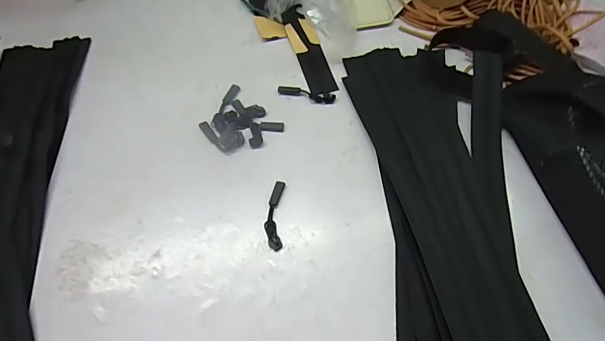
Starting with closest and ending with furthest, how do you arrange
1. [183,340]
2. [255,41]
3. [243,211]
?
[183,340] < [243,211] < [255,41]

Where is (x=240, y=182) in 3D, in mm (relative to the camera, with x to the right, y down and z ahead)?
(-58, 11, 348)

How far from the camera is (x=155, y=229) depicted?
32.8 centimetres

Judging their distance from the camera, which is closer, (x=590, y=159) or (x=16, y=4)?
(x=590, y=159)

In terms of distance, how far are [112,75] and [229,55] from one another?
0.125 meters

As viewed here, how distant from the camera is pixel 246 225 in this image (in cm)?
33.0

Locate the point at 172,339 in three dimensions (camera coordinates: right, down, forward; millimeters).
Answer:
(-103, 134, 293)

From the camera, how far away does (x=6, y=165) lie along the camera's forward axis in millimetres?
321

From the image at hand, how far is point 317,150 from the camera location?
368mm

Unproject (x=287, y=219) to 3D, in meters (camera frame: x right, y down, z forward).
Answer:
(-0.013, 0.045, 0.335)

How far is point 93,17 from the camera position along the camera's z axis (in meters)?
0.426

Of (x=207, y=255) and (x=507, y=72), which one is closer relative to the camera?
(x=207, y=255)

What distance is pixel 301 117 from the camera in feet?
1.251

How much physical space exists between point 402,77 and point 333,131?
3.89 inches

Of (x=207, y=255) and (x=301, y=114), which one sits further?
(x=301, y=114)

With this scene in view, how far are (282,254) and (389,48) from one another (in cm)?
26.0

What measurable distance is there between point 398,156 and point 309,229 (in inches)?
4.31

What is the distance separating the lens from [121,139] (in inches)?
14.38

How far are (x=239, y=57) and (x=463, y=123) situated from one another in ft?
0.815

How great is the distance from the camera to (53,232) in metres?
0.323

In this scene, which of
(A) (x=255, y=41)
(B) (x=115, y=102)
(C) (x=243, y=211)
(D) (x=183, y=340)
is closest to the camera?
(D) (x=183, y=340)

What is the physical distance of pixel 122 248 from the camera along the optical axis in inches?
12.52

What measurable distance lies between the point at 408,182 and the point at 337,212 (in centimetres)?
7.1
